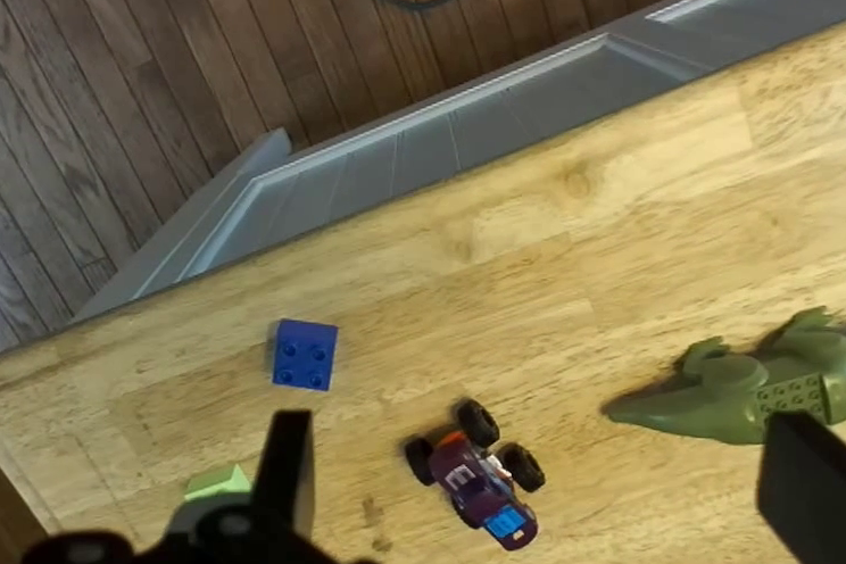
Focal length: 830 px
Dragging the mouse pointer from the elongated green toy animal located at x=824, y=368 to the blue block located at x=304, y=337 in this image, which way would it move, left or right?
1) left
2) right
1
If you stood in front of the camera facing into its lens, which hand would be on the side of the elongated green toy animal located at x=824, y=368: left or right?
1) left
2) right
1
